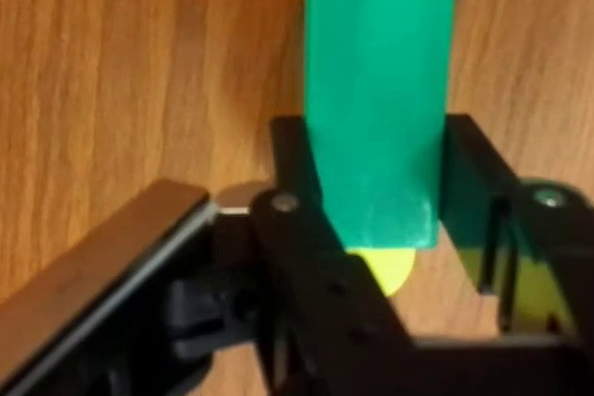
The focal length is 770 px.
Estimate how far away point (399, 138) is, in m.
0.164
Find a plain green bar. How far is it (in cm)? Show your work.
Pixel: (379, 6)
Endpoints: (305, 105), (445, 107)
Apparent size = sqrt((445 - 305)^2 + (107 - 105)^2) = 140 px
Actual size ≈ 2.9 cm
Depth = focal length * actual size / apparent size = 770 * 2.9 / 140 = 15.9 cm
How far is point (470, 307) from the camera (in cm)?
27.3
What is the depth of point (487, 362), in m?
0.090
